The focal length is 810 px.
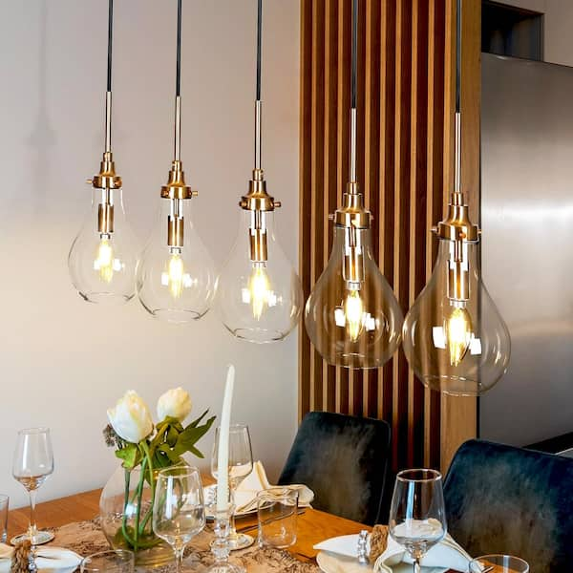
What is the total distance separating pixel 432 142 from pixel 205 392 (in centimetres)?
118

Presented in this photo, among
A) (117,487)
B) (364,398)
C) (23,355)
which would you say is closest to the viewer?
(117,487)

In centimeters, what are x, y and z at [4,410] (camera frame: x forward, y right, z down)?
(239, -84, 37)

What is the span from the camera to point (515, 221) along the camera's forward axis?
2.80 meters

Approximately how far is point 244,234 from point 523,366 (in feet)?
5.35

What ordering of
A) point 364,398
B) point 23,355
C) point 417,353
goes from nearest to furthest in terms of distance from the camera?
point 417,353
point 23,355
point 364,398

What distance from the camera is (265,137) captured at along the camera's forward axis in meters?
3.08

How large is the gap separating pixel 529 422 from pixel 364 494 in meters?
0.82

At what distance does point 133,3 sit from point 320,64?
30.5 inches

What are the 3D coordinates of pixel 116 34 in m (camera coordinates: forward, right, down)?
(2.61, -0.55, -0.81)

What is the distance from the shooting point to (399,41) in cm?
273

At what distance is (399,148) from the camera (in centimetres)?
274

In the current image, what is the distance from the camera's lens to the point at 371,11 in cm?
284

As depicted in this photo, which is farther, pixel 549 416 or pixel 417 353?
pixel 549 416

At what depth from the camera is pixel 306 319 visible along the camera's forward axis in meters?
1.47

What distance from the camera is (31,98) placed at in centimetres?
242

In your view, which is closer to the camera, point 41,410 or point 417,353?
point 417,353

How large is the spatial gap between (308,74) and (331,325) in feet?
6.38

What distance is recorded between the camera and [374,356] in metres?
1.41

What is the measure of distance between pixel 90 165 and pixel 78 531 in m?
1.15

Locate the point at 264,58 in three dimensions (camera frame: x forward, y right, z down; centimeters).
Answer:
(305, -8, -86)

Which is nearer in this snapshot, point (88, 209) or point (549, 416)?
point (88, 209)

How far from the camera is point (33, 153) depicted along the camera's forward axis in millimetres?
2428
